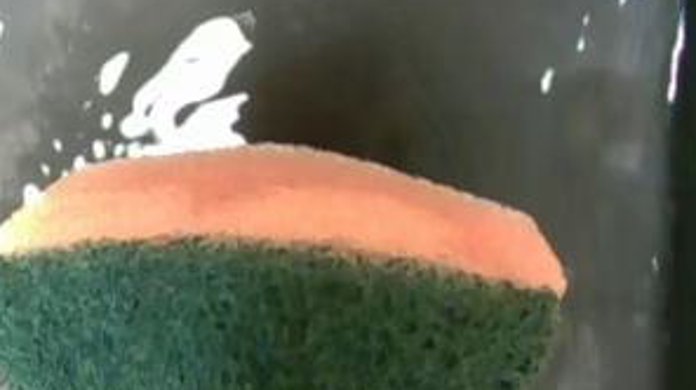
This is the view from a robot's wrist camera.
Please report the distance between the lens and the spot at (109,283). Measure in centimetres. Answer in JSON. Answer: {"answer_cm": 7.0}
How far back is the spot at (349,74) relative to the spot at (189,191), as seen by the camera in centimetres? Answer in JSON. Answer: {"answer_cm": 9.6}
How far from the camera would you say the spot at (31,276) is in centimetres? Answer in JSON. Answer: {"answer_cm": 7.2}
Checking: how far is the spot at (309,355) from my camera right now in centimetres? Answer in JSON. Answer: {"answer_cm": 6.9}
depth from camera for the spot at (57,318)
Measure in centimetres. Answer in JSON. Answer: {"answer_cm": 7.2}
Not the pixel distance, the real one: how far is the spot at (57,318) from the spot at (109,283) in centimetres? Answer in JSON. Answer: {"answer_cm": 0.7}
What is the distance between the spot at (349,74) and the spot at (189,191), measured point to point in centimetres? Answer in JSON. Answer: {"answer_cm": 10.0}
